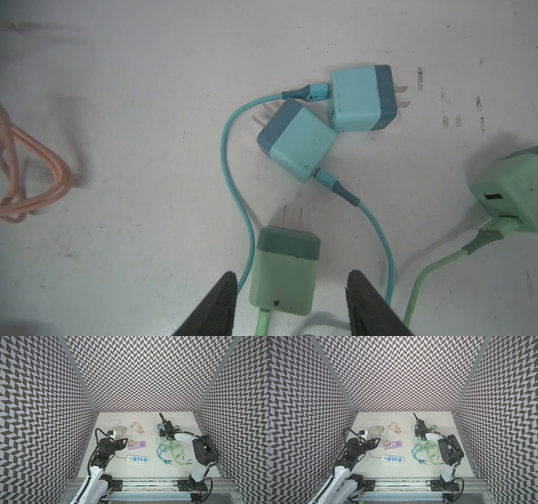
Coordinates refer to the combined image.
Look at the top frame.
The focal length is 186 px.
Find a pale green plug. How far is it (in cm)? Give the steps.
Pixel: (284, 270)
Edge pixels: (253, 265), (316, 275)
Size in pixels = √((316 - 253)² + (275 - 265)²) = 64 px
Real size ≈ 3.9 cm
Distance from the camera = focal length × real size / size in pixels = 186 × 3.9 / 64 = 11.3 cm
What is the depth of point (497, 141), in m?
0.151
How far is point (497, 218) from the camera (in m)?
0.129
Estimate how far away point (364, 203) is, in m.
0.146
